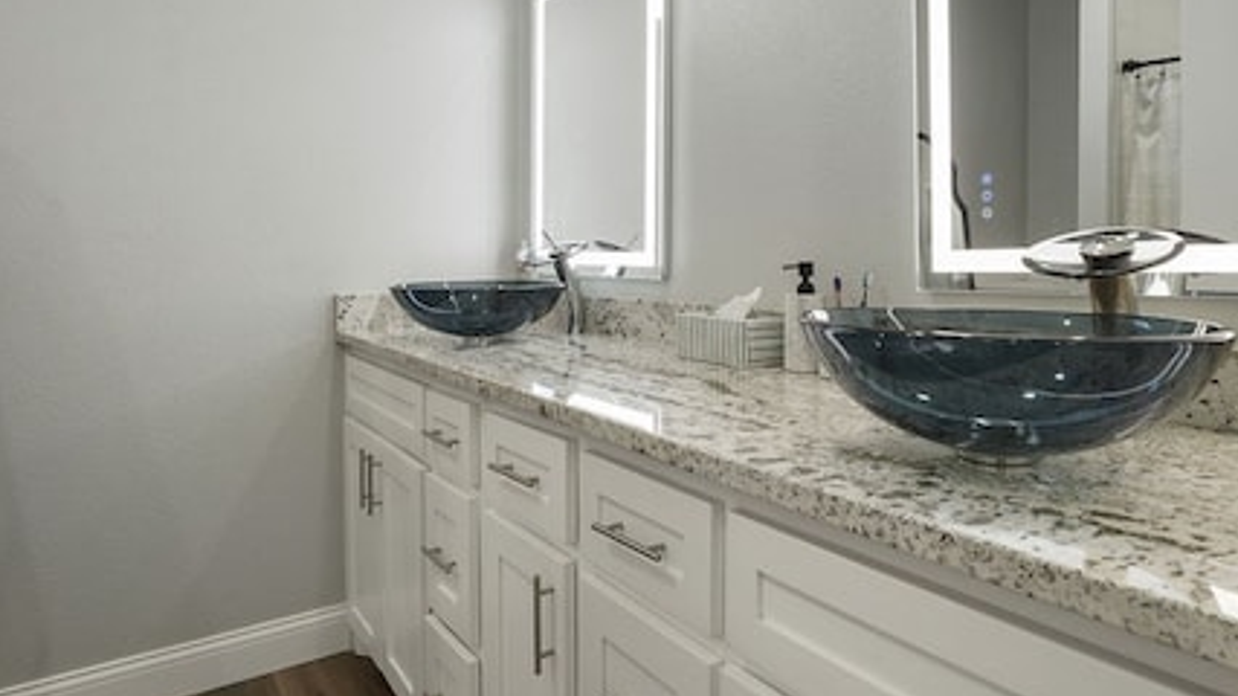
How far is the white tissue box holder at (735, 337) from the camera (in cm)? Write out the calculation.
Opposite edges: (675, 340), (782, 342)
Actual size: about 20.6 cm
Apparent size = sqrt((782 - 675)^2 + (342 - 340)^2) = 107 px
Focal length: about 790 px
Depth = focal length * actual size / apparent size = 790 * 20.6 / 107 = 152.1 cm
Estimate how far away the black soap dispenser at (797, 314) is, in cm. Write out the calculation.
Opposite edges: (805, 259), (798, 373)
Actual size: about 21.3 cm
Apparent size = sqrt((805 - 798)^2 + (373 - 259)^2) = 114 px
Depth = focal length * actual size / apparent size = 790 * 21.3 / 114 = 147.6 cm
